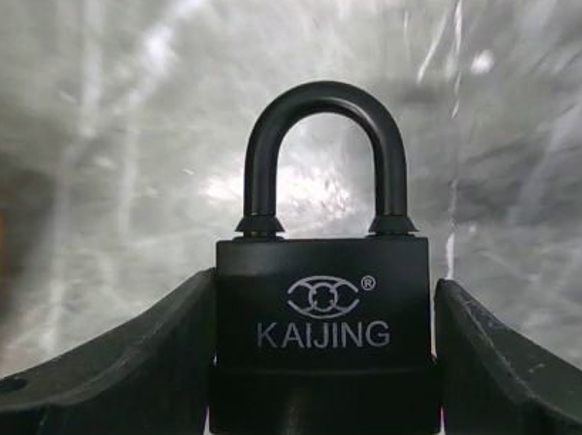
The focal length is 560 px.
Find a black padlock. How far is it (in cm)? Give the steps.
Position in the image: (323, 356)
Edges: (217, 262), (427, 262)
Size in pixels = 427 - 217 = 210 px
True size ≈ 5.0 cm
Depth = focal length * true size / size in pixels = 560 * 5.0 / 210 = 13.3 cm
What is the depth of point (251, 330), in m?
0.13
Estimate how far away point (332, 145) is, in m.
0.21
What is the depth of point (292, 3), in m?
0.20
